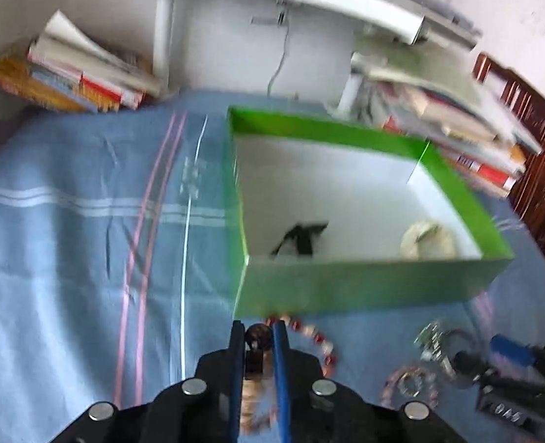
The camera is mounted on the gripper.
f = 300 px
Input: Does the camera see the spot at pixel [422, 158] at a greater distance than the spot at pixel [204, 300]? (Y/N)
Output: Y
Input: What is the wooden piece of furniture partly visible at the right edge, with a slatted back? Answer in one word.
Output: Chair
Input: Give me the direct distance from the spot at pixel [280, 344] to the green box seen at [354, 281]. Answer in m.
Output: 0.112 m
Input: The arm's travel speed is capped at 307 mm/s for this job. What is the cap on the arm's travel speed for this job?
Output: The arm's travel speed is capped at 307 mm/s.
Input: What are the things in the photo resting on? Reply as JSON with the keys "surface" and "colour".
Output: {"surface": "cloth-covered table", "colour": "blue"}
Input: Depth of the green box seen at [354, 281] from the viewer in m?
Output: 0.198 m
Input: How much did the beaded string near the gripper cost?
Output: I can't tell what the beaded string cost from a photo.
